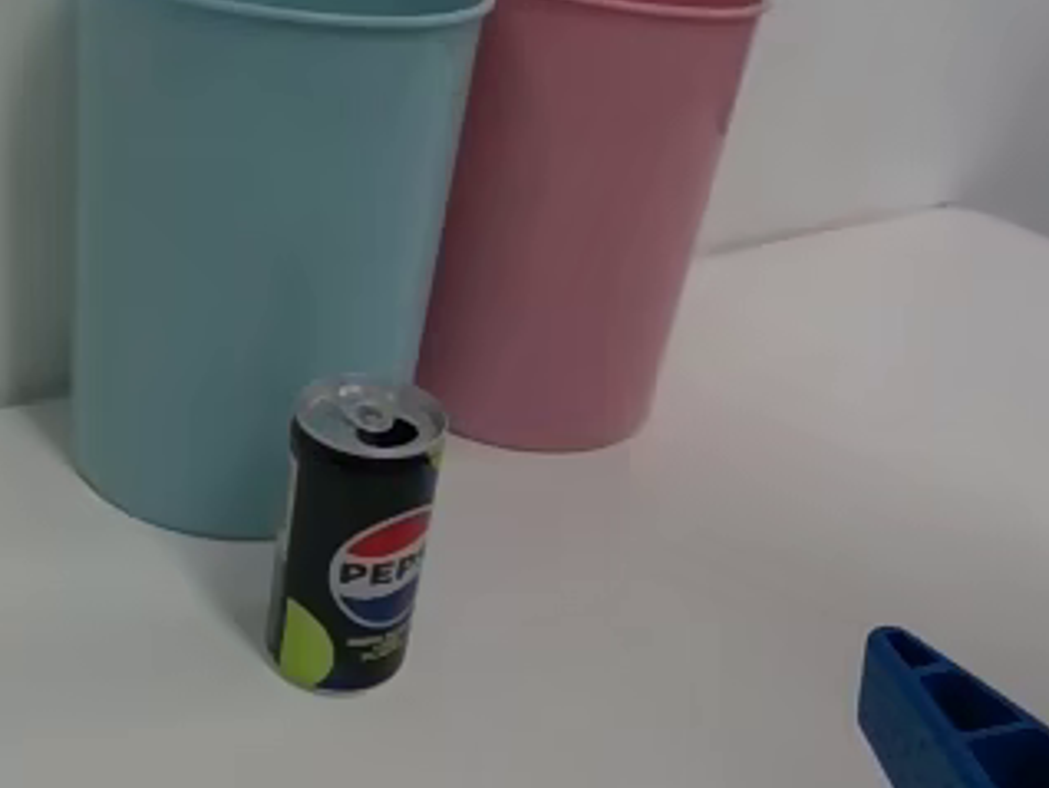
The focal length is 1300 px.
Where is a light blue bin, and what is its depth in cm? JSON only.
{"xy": [258, 169], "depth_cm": 46.8}
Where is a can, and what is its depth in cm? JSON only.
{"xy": [361, 479], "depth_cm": 42.2}
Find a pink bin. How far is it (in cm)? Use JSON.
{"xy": [598, 113], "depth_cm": 55.7}
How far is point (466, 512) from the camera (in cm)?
57.8
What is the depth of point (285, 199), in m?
0.475
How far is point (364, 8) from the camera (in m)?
0.585
